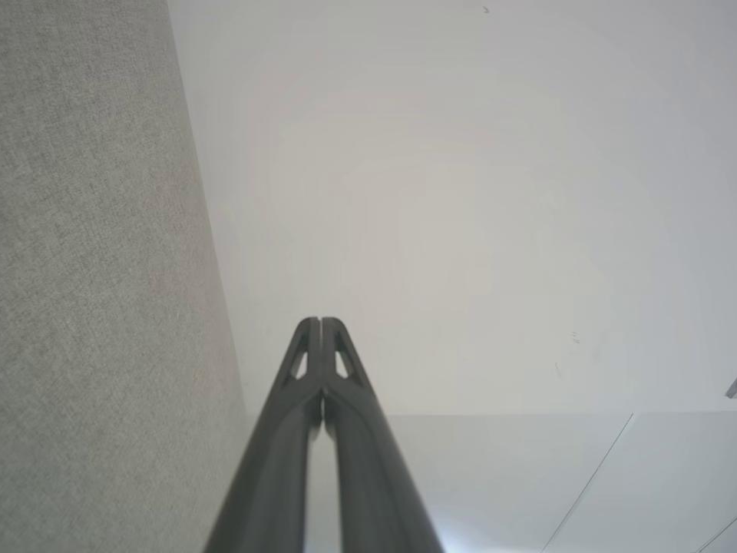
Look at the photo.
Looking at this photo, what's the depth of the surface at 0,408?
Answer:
About 13.3 centimeters
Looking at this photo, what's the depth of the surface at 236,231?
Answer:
About 60.3 centimeters
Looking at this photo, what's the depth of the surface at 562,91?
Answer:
About 49.4 centimeters
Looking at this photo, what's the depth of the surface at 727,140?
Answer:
About 53.0 centimeters
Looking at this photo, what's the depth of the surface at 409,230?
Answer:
About 59.8 centimeters
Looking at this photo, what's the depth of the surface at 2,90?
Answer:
About 13.1 centimeters
